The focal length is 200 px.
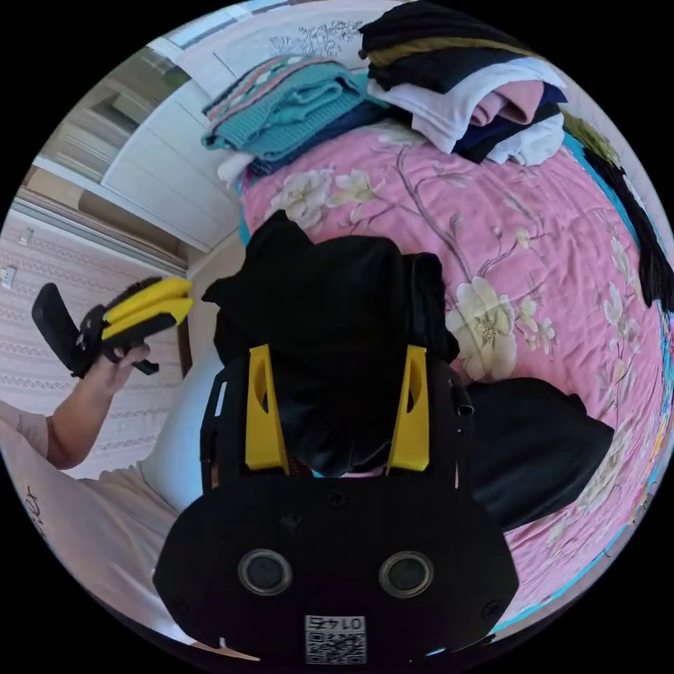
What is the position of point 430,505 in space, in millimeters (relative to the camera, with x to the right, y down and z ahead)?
(26, 45, 40)

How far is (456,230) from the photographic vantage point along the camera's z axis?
177 mm

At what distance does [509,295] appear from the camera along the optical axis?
0.154 m

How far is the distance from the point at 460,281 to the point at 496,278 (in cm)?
4.4

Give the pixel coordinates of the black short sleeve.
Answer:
(330,295)

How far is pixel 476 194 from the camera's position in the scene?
173mm

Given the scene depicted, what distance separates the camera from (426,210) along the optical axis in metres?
0.190

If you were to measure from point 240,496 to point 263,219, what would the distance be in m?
0.359

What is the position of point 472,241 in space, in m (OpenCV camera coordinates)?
(0.152, -0.114, 0.170)

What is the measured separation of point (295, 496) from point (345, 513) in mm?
14

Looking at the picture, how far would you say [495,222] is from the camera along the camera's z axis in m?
0.163

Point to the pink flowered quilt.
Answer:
[505, 232]

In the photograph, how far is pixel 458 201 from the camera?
0.179 m

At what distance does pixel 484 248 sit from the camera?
165mm

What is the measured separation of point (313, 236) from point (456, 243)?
0.177 metres

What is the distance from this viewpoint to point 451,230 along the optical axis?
17.9 cm
